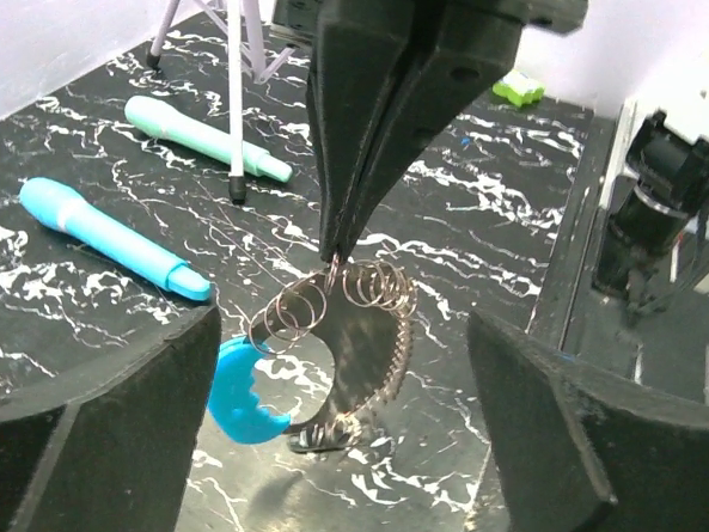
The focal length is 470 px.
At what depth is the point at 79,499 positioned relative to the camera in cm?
7.3

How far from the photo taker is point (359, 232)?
0.633ft

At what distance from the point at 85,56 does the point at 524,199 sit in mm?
667

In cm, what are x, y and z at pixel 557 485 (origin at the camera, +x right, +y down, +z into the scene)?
(3.8, 4.1, 8.8)

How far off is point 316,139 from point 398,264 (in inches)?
11.21

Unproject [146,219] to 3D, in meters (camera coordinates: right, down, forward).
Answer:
(-0.226, -0.051, 0.502)

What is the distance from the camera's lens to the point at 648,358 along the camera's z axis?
1.376ft

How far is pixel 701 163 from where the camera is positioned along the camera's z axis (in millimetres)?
391

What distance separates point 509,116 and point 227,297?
0.472 meters

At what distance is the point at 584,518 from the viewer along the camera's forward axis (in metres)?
0.079

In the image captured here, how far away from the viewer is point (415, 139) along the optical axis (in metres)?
0.154

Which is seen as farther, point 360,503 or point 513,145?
point 513,145

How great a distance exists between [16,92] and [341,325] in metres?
0.657

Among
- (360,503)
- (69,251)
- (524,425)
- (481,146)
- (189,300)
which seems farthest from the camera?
(481,146)

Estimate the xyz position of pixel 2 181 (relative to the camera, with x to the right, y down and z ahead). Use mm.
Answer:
(-409, -99, 532)

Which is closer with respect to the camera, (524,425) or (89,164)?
(524,425)

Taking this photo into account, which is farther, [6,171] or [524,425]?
[6,171]

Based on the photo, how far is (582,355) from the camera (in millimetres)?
422

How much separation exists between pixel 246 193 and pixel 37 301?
234mm

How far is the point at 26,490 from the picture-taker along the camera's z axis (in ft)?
0.201

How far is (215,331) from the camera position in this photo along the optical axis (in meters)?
0.147

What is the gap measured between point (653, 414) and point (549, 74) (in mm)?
749

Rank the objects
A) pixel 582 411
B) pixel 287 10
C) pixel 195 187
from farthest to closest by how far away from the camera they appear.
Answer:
pixel 195 187 → pixel 287 10 → pixel 582 411
